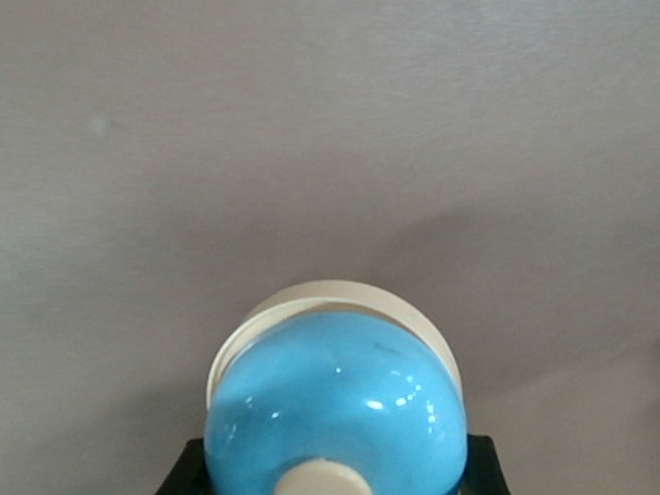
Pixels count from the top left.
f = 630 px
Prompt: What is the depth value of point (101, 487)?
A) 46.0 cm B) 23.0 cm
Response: B)

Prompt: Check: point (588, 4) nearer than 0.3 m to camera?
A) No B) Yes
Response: B)

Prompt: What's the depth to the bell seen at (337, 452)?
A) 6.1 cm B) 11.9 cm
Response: B)

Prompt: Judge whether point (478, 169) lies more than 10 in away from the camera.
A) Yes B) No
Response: B)

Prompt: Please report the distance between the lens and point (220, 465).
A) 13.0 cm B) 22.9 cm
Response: A)

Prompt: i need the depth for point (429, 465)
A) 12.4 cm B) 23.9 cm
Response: A)

